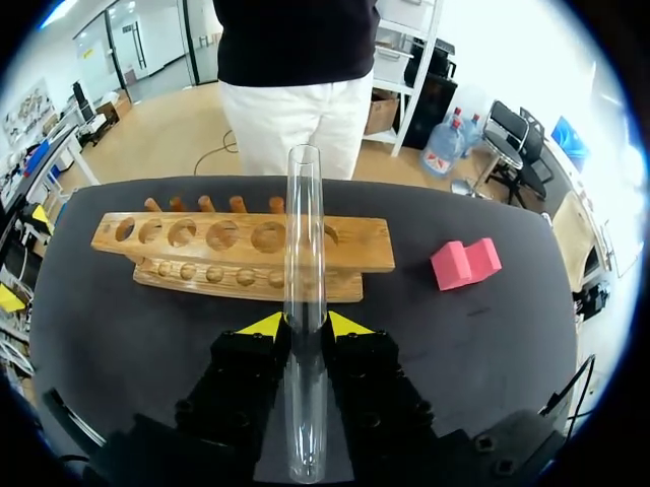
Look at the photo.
Of the matt pink block at x=464, y=262 and the smooth pale-wood rack at x=192, y=234, which sits deeper in the scene?
the matt pink block
I want to know how far the smooth pale-wood rack at x=192, y=234 is from the matt pink block at x=464, y=262.
24.0 centimetres
The spot at x=421, y=309 vs the spot at x=220, y=160, which is nearer the lens?
the spot at x=421, y=309
Find the distance between the spot at x=148, y=244 and the camera.
11.5 centimetres
What's the camera's distance to the spot at x=349, y=236?
12.7 centimetres
Give me the range from the camera to the spot at x=165, y=185.
25.3 centimetres
